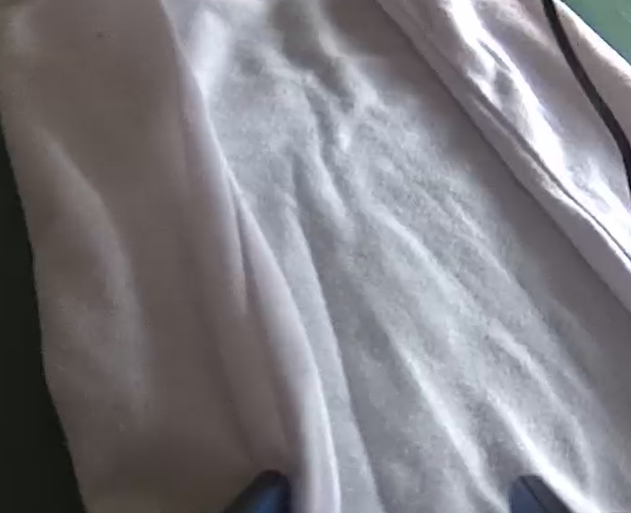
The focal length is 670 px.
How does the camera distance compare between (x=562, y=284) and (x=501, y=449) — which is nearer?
(x=501, y=449)

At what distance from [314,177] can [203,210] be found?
51 millimetres

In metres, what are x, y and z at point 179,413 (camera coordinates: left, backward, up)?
(0.036, -0.168, -0.040)

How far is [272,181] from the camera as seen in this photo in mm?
223

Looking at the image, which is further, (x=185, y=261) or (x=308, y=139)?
(x=308, y=139)

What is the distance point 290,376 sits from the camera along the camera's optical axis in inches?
6.49

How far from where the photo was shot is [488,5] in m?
0.296

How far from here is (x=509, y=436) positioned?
0.182 m

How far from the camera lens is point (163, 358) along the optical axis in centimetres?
17.5

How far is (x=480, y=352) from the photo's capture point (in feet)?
0.646

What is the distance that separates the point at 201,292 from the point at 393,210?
0.077m

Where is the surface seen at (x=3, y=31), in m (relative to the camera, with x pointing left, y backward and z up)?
(0.136, -0.255, 0.098)

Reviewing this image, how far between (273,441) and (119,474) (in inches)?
1.68

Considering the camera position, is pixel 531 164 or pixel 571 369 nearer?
pixel 571 369

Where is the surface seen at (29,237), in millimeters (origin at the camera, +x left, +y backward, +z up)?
(98, -214, 8)

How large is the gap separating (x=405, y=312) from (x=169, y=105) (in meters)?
0.102

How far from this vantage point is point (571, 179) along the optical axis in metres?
0.239

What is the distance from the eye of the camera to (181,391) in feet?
0.558

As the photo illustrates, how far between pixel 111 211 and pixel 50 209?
0.071 feet

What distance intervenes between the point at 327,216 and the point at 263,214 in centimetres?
2.1

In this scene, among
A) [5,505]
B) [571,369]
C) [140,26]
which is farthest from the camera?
[140,26]

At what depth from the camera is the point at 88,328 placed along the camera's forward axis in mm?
179

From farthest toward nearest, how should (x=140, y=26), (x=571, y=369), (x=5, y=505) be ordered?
(x=140, y=26)
(x=571, y=369)
(x=5, y=505)
